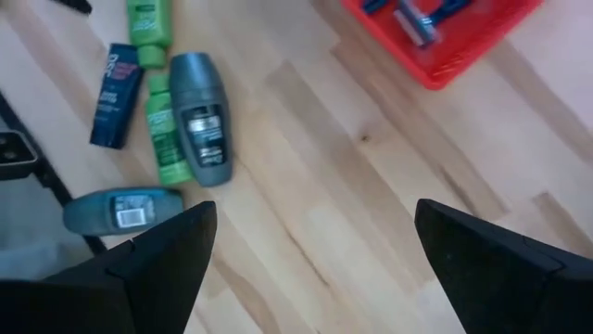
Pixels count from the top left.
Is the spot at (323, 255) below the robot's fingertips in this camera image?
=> Yes.
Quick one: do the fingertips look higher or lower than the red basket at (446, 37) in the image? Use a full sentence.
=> In the image, the fingertips appear lower than the red basket at (446, 37).
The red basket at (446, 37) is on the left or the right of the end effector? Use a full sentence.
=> The side of the gripper that the red basket at (446, 37) is on is the right.
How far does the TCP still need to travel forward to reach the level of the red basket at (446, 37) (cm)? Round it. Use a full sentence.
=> To be level with the red basket at (446, 37), the gripper must still advance 14 centimeters.
